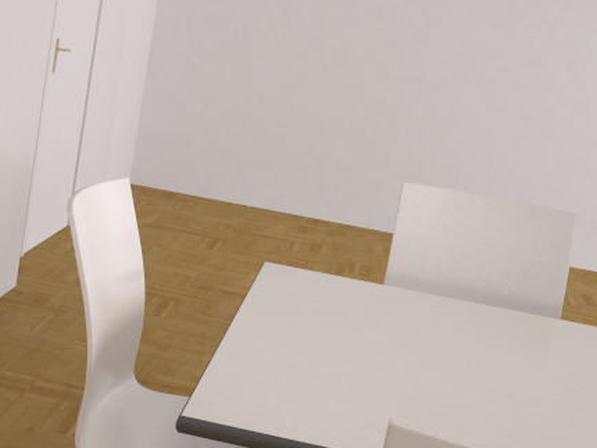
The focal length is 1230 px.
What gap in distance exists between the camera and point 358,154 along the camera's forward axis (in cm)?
785

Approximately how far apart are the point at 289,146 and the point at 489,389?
5.58 meters

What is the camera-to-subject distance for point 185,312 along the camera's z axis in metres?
5.19

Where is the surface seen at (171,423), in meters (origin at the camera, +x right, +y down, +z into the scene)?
(-0.27, 0.42, 2.59)

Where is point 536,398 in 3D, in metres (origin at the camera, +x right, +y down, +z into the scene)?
(0.44, 0.33, 2.37)

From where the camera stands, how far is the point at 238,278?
5975 mm

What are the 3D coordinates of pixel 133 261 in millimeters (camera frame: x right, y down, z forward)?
(-361, 82, 2680)

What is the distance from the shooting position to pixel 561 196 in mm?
7796

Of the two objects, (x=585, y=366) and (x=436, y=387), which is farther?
(x=585, y=366)

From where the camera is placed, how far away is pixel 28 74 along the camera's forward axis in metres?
4.70

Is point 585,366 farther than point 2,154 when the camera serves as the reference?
No

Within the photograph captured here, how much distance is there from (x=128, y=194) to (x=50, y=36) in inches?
95.1

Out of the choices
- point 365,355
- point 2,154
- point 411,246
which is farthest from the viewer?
point 2,154

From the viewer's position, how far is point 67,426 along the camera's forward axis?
370 cm

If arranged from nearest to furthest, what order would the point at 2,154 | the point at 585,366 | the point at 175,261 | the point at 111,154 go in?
the point at 585,366 < the point at 2,154 < the point at 175,261 < the point at 111,154

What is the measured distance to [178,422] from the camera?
1914 mm

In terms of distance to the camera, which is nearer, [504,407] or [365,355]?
[504,407]

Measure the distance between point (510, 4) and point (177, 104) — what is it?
7.06 ft

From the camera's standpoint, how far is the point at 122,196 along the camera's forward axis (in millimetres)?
2661

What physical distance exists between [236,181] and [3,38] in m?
3.72

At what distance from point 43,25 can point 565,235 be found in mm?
2340

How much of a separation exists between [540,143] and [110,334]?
5588 millimetres

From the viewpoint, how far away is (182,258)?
6165 millimetres
